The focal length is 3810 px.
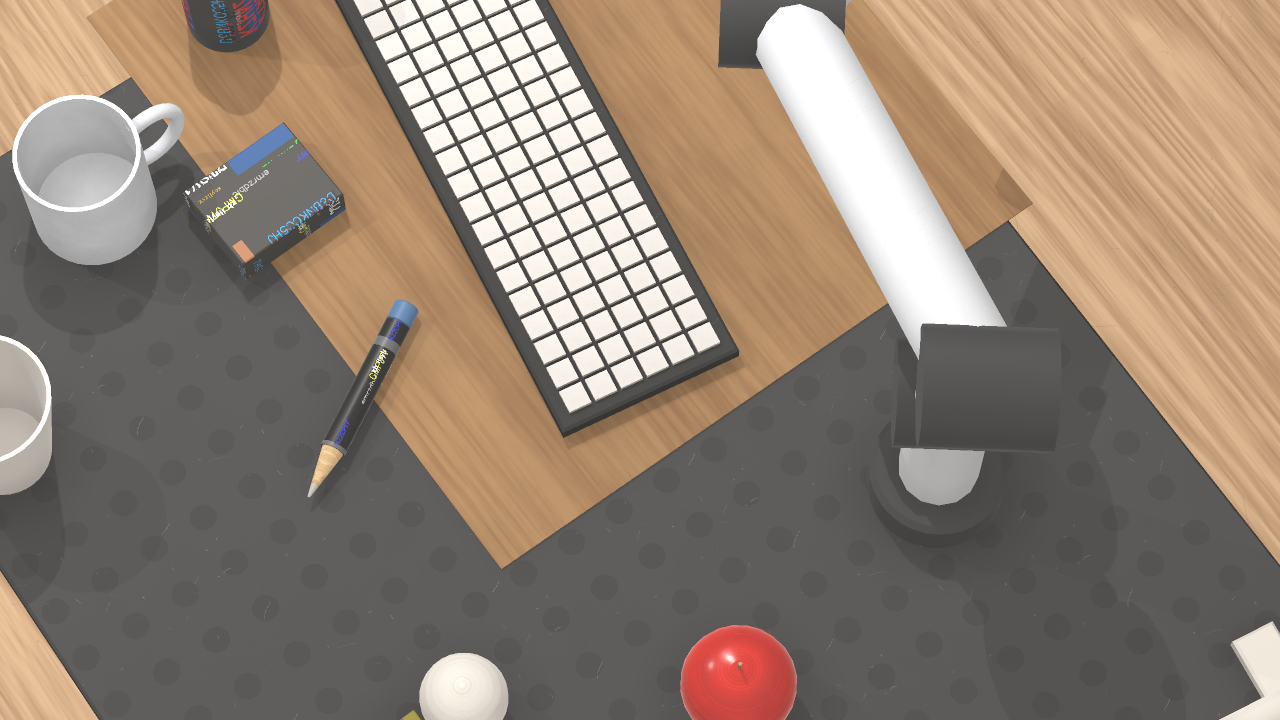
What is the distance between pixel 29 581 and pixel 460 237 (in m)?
0.366

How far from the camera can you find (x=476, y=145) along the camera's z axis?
8.437 ft

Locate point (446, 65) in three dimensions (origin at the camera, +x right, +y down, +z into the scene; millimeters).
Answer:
(-132, -201, 2596)

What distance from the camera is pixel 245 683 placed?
2455mm

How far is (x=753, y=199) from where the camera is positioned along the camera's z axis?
2.576 meters

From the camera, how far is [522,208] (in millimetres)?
2558

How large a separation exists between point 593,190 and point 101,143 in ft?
1.095

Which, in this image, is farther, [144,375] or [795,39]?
[144,375]

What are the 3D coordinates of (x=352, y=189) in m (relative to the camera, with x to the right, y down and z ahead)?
(-0.195, -0.115, 2.578)

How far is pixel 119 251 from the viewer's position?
255.1 centimetres

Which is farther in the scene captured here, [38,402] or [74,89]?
[74,89]

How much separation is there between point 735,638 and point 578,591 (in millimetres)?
129

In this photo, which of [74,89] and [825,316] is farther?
[74,89]

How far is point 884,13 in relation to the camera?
332.7 centimetres

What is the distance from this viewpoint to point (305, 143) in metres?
2.591

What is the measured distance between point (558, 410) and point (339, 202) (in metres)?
0.209

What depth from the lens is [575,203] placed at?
2558 mm

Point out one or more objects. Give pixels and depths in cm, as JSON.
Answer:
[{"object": "ball", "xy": [463, 689], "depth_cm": 239.5}, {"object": "box", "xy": [265, 200], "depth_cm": 254.6}]
